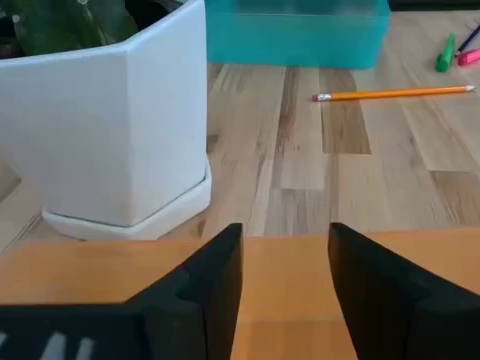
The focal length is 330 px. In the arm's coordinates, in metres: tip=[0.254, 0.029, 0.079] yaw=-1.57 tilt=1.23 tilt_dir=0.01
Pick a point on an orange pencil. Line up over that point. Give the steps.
Orange pencil: at (396, 93)
Going straight down, the gripper lands at: (285, 352)
Error right in the image: about 0.144 m
Error up in the image: about 0.275 m
Image right, in the arm's axes = (cos(yaw), sin(yaw)) = (cos(-1.57), sin(-1.57)) = (0.001, -1.000)
Image up, in the arm's axes = (-sin(yaw), cos(yaw)) = (1.000, 0.001)
Move = error right * image right + error up * image up = 0.144 * (0.001, -1.000) + 0.275 * (1.000, 0.001) = (0.275, -0.144) m
Goal = tip + move = (0.254, 0.029) + (0.275, -0.144) = (0.529, -0.115) m
Distance to move = sqrt(0.275^2 + (-0.144)^2) = 0.310 m
Lined up before moving (within 0.02 m)? 0.310 >= 0.02, so no
